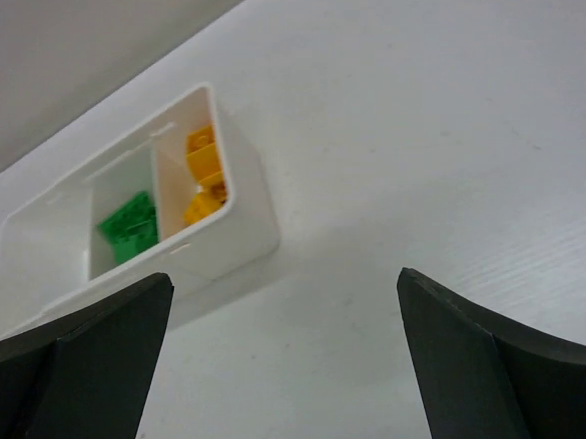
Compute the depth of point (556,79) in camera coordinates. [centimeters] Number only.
29.3

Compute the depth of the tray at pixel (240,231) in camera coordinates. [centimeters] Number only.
30.7

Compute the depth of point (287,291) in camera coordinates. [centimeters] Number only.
32.9

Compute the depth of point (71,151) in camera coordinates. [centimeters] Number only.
58.1

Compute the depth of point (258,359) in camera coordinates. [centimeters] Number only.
31.7

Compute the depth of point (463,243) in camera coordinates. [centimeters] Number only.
27.9

